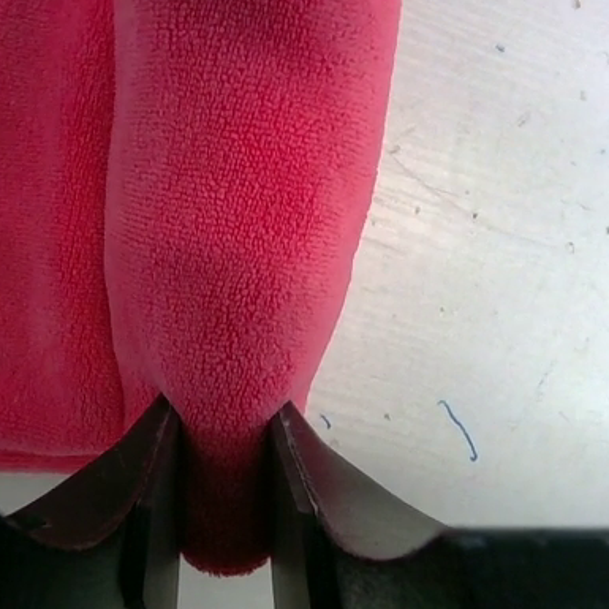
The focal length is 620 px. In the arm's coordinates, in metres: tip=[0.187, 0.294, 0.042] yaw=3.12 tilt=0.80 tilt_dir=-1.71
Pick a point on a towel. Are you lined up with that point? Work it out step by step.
Towel: pixel (38, 189)
Where the gripper would land if lowered vertically: (226, 408)
Offset right in the image ≈ -0.046 m
Offset up in the image ≈ 0.053 m
Image right, in the arm's axes = (cos(yaw), sin(yaw)) = (cos(3.12), sin(3.12)) = (-1.000, 0.022)
Image up, in the arm's axes = (-sin(yaw), cos(yaw)) = (-0.022, -1.000)
Move = offset right × image right + offset up × image up = -0.046 × (-1.000, 0.022) + 0.053 × (-0.022, -1.000) = (0.045, -0.054) m
Target = tip + move = (0.187, 0.294) + (0.045, -0.054) = (0.232, 0.240) m
Distance to move = √(0.045² + (-0.054)²) = 0.070 m
Lined up (within 0.02 m)? 0.070 ≥ 0.02, so no
